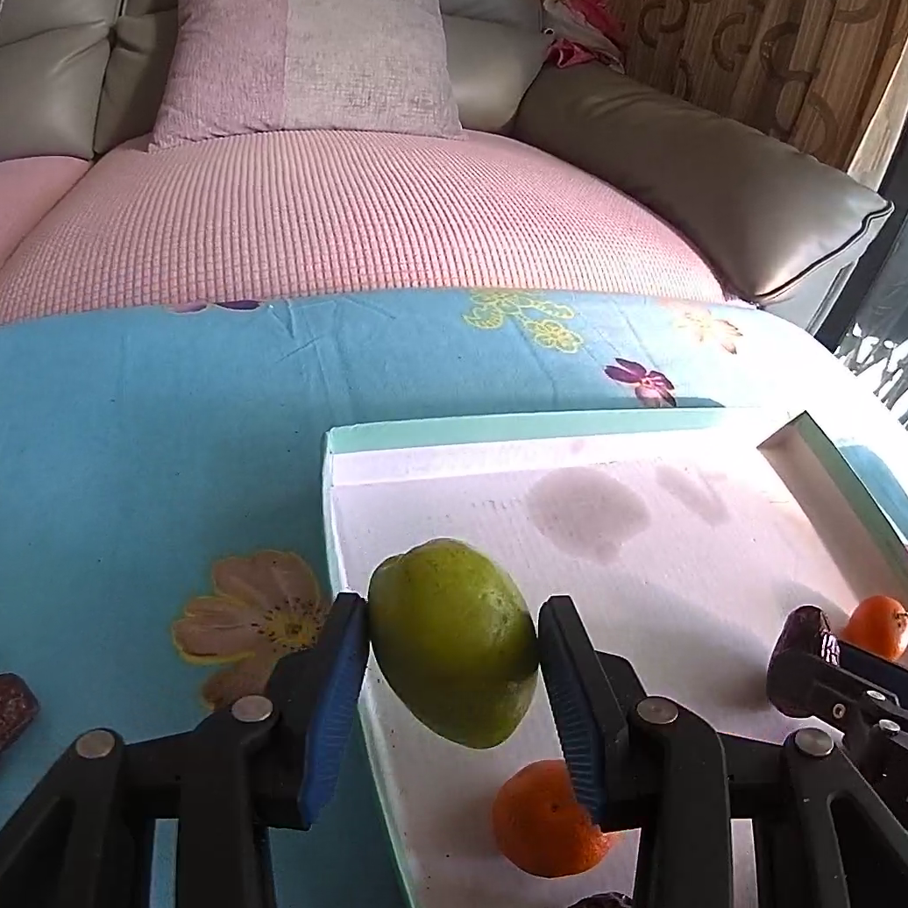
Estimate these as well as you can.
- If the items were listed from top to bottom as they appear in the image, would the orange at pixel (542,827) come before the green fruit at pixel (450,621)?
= no
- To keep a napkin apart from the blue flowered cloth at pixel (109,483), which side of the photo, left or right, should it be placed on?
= right
